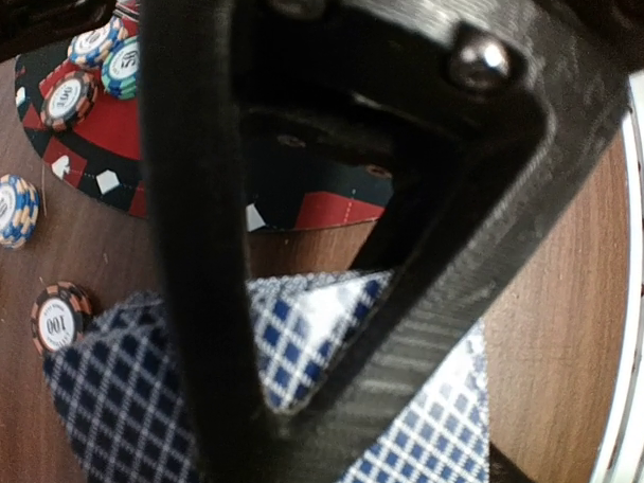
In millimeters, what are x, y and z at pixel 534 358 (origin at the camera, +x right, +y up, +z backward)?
(102, -56, -144)

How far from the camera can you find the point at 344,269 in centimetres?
15.5

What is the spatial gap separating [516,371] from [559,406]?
0.035 metres

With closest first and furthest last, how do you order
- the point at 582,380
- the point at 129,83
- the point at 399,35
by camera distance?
the point at 399,35, the point at 582,380, the point at 129,83

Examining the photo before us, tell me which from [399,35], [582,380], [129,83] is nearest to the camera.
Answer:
[399,35]

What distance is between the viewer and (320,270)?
155 millimetres

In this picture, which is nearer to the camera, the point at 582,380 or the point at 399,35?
the point at 399,35

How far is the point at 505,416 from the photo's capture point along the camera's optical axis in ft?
0.454

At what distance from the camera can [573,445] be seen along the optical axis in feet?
0.434

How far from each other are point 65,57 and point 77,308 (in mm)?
182

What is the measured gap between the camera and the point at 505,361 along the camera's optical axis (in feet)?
0.473

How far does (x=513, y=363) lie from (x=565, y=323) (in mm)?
36

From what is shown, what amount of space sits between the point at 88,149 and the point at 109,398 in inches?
7.24

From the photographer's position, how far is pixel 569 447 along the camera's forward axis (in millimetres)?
132

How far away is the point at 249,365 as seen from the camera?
0.126ft

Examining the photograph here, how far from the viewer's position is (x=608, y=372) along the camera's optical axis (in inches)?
5.48

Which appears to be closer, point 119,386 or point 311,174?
point 119,386

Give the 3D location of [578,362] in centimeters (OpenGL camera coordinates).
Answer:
(13.1, -6.1, -14.2)

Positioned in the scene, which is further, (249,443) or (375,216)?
(375,216)

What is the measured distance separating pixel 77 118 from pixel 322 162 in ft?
0.490

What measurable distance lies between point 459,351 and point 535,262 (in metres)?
0.133

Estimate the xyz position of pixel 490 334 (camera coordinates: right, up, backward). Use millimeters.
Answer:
(77, -42, -147)

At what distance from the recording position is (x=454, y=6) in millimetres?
30
